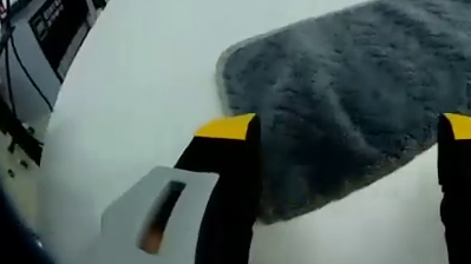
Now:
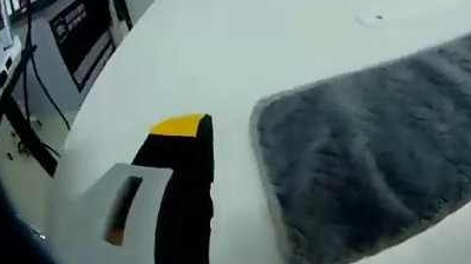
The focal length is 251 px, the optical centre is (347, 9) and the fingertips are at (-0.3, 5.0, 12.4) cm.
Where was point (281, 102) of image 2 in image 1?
[245, 49]
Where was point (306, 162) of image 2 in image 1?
[268, 102]
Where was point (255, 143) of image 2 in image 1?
[221, 90]
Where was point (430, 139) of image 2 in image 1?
[396, 77]
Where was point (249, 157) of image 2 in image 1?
[216, 105]
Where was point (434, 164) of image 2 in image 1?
[400, 102]
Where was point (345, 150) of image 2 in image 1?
[307, 88]
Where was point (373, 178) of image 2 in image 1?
[337, 116]
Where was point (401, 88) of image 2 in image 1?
[366, 30]
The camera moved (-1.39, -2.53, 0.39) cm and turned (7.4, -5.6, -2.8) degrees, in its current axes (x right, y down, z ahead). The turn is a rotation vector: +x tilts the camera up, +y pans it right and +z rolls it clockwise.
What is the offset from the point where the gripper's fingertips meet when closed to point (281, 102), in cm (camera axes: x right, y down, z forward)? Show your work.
Match in image 1: (245, 49)
Lens distortion: too large to triangulate
Depth by eye ≈ 22.2 cm
Right of the camera ≈ -6.3 cm
Down from the camera ≈ 9.0 cm
Offset = (right, down, depth) - fingertips = (-6.3, 9.0, 22.2) - (-0.3, 5.0, 12.4) = (-6.0, 4.0, 9.8) cm
Between the fingers? no
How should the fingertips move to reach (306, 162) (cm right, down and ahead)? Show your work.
Match in image 1: (268, 102)
Lens distortion: too large to triangulate
Depth by eye ≈ 15.8 cm
Right of the camera ≈ -3.0 cm
Down from the camera ≈ 11.3 cm
Offset = (right, down, depth) - fingertips = (-3.0, 11.3, 15.8) - (-0.3, 5.0, 12.4) = (-2.7, 6.3, 3.4) cm
Between the fingers? no
